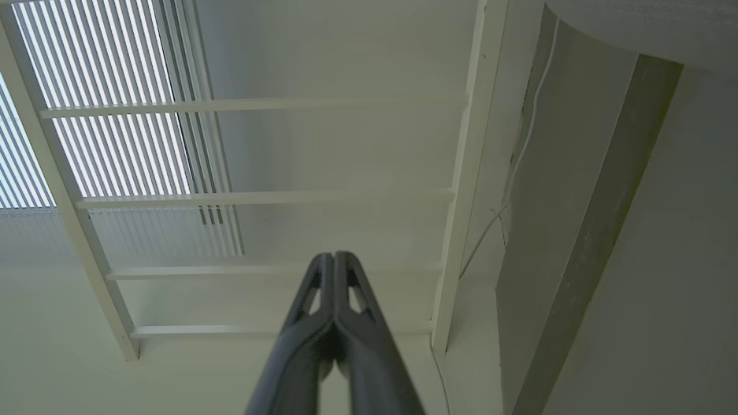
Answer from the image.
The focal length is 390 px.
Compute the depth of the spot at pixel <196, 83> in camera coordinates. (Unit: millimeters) 735 millimeters
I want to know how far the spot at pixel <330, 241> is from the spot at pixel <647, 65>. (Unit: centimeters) 75 centimeters
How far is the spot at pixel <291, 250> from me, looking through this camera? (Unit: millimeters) 1056 millimeters
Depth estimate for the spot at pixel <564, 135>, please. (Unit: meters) 0.72 meters
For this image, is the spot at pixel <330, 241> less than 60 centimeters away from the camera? no
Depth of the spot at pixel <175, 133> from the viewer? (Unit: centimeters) 78 centimeters
